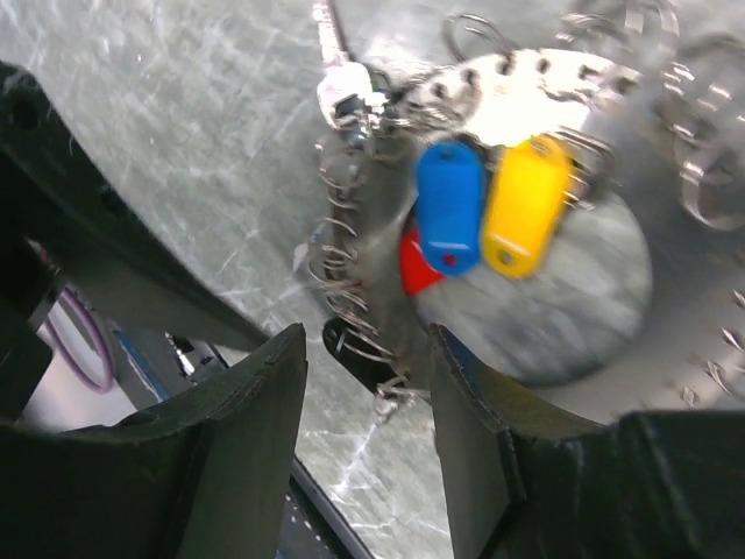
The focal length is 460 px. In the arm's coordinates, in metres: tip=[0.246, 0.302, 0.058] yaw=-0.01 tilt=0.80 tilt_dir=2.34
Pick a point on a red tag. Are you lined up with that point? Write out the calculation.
Red tag: pixel (417, 276)
Where the gripper would land if lowered straight down: (435, 293)
Gap right in the image ≈ -0.006 m
Gap up in the image ≈ 0.007 m
Image right, in the arm's axes = (cos(yaw), sin(yaw)) = (cos(-0.01), sin(-0.01)) = (1.000, -0.010)
Image up, in the arm's axes = (-sin(yaw), cos(yaw)) = (0.010, 1.000)
Move = gap right × image right + gap up × image up = -0.006 × (1.000, -0.010) + 0.007 × (0.010, 1.000) = (-0.006, 0.007) m
New position = tip + move = (0.246, 0.302) + (-0.006, 0.007) = (0.240, 0.309) m
Length of the move = √((-0.006)² + 0.007²) = 0.009 m
Lined up (within 0.02 m)? 0.009 < 0.02, so yes
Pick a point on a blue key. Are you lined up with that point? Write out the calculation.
Blue key: pixel (448, 206)
Where the gripper would land if lowered straight down: (435, 293)
Gap right in the image ≈ 0.010 m
Gap up in the image ≈ 0.037 m
Image right, in the arm's axes = (cos(yaw), sin(yaw)) = (cos(-0.01), sin(-0.01)) = (1.000, -0.010)
Image up, in the arm's axes = (-sin(yaw), cos(yaw)) = (0.010, 1.000)
Move = gap right × image right + gap up × image up = 0.010 × (1.000, -0.010) + 0.037 × (0.010, 1.000) = (0.010, 0.037) m
New position = tip + move = (0.246, 0.302) + (0.010, 0.037) = (0.256, 0.339) m
Length of the move = √(0.010² + 0.037²) = 0.038 m
Lined up (within 0.02 m)? 0.038 ≥ 0.02, so no
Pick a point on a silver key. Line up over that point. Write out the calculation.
Silver key: pixel (345, 80)
Where the gripper would land if lowered straight down: (435, 293)
Gap right in the image ≈ -0.040 m
Gap up in the image ≈ 0.080 m
Image right, in the arm's axes = (cos(yaw), sin(yaw)) = (cos(-0.01), sin(-0.01)) = (1.000, -0.010)
Image up, in the arm's axes = (-sin(yaw), cos(yaw)) = (0.010, 1.000)
Move = gap right × image right + gap up × image up = -0.040 × (1.000, -0.010) + 0.080 × (0.010, 1.000) = (-0.039, 0.080) m
New position = tip + move = (0.246, 0.302) + (-0.039, 0.080) = (0.207, 0.382) m
Length of the move = √((-0.039)² + 0.080²) = 0.089 m
Lined up before moving (within 0.02 m)? 0.089 ≥ 0.02, so no
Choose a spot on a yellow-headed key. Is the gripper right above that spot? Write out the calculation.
Yellow-headed key: pixel (524, 212)
Where the gripper would land if lowered straight down: (435, 293)
Gap right in the image ≈ 0.036 m
Gap up in the image ≈ 0.038 m
Image right, in the arm's axes = (cos(yaw), sin(yaw)) = (cos(-0.01), sin(-0.01)) = (1.000, -0.010)
Image up, in the arm's axes = (-sin(yaw), cos(yaw)) = (0.010, 1.000)
Move = gap right × image right + gap up × image up = 0.036 × (1.000, -0.010) + 0.038 × (0.010, 1.000) = (0.036, 0.038) m
New position = tip + move = (0.246, 0.302) + (0.036, 0.038) = (0.282, 0.340) m
Length of the move = √(0.036² + 0.038²) = 0.052 m
Lined up (within 0.02 m)? 0.052 ≥ 0.02, so no
